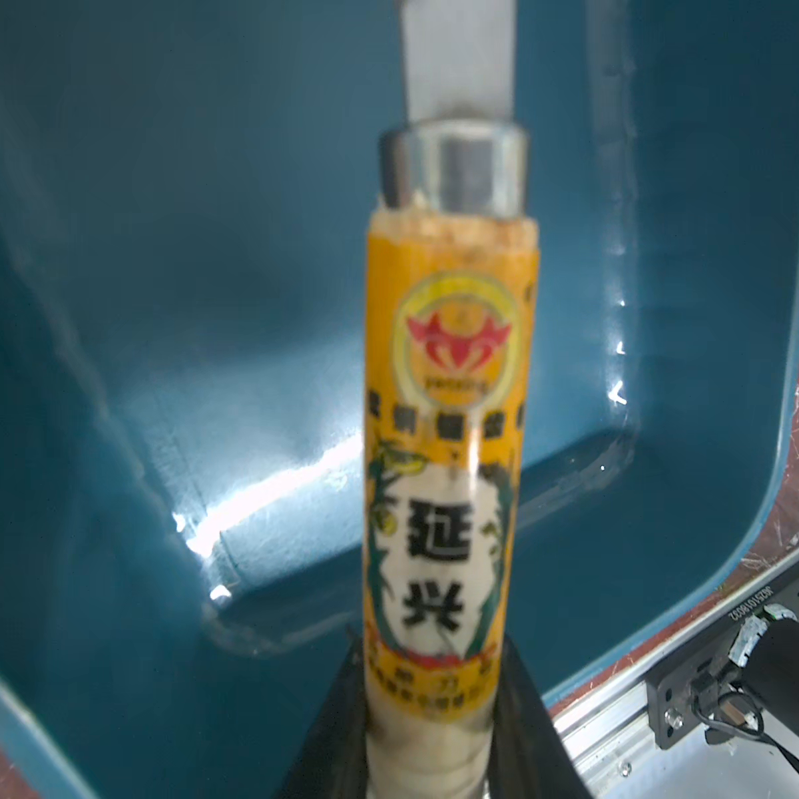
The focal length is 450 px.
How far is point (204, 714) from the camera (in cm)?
14.8
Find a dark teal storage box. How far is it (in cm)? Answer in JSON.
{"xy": [86, 184], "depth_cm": 12.5}
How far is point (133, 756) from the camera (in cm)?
11.5
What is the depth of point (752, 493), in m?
0.182
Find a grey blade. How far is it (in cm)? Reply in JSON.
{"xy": [459, 34], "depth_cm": 4.5}
